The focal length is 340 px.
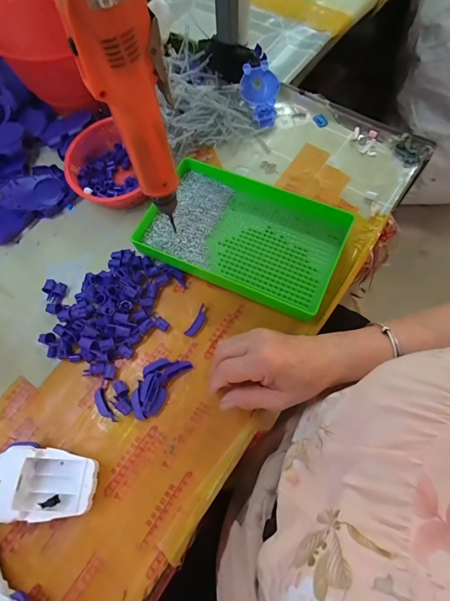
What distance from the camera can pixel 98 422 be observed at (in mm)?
377

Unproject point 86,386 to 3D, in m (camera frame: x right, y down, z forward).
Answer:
(-0.160, 0.099, 0.395)

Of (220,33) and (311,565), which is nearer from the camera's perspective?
(311,565)

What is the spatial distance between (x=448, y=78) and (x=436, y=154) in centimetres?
19.9

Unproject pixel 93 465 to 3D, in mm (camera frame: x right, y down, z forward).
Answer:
(-134, 167, 346)

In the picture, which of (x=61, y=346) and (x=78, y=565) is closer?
(x=78, y=565)

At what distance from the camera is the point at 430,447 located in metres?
0.21

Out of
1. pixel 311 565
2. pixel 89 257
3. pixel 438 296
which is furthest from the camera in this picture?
pixel 438 296

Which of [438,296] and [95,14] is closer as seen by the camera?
[95,14]

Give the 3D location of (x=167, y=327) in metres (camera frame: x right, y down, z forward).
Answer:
(-0.069, 0.032, 0.409)

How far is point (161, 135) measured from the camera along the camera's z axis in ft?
0.82

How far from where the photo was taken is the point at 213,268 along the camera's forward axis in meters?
0.43

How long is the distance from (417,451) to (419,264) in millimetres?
1250

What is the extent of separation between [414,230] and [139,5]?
1341 mm

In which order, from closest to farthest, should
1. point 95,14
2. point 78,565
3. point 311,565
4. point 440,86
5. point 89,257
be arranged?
point 95,14, point 311,565, point 78,565, point 89,257, point 440,86

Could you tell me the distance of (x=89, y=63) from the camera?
0.20 m

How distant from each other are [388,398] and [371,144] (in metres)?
0.41

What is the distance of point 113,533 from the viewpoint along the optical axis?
1.098 feet

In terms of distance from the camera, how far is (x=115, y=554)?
0.33 m

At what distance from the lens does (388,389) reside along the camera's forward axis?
0.25m

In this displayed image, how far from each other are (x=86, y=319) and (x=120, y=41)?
28.9cm

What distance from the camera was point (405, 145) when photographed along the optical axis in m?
0.50

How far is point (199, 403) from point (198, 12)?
75.7 cm
